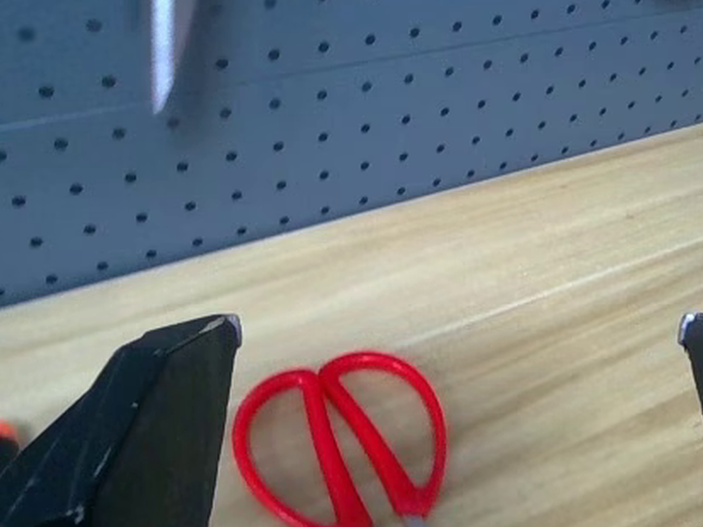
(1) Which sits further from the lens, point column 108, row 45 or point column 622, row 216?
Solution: point column 622, row 216
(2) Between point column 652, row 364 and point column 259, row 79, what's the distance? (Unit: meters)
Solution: 0.231
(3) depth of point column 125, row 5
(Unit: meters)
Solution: 0.274
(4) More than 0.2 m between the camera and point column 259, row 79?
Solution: yep
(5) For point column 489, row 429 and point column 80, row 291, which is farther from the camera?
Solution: point column 80, row 291
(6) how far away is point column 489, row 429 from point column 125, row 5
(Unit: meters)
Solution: 0.231
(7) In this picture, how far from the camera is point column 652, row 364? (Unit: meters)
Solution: 0.312
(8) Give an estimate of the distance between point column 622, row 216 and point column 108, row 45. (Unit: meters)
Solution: 0.290
